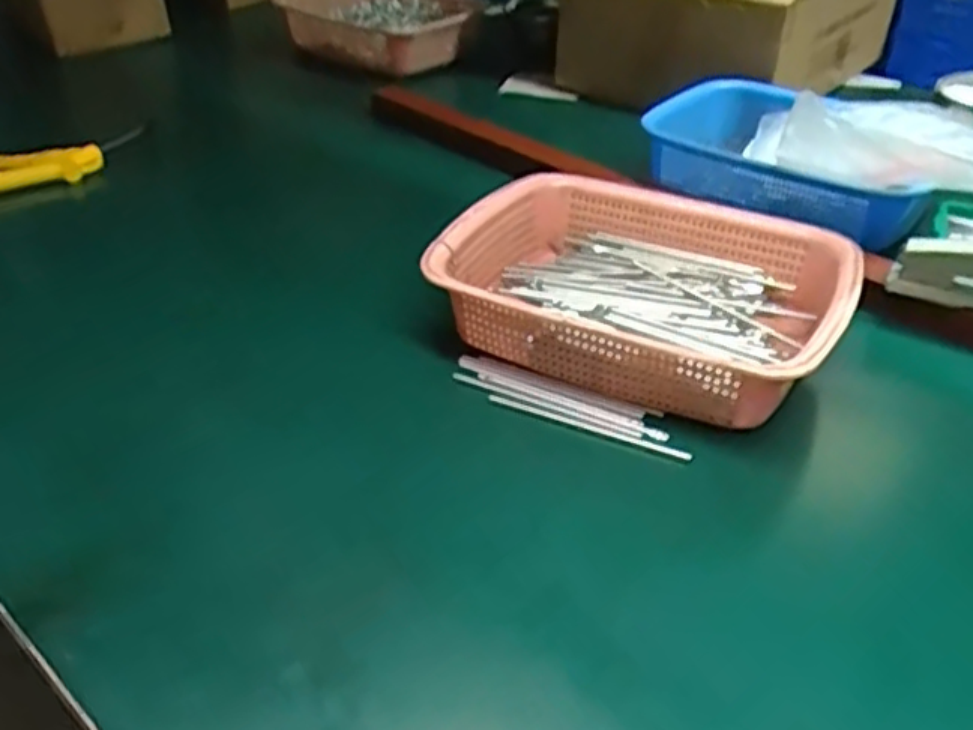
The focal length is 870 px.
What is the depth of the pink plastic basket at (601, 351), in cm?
68.4
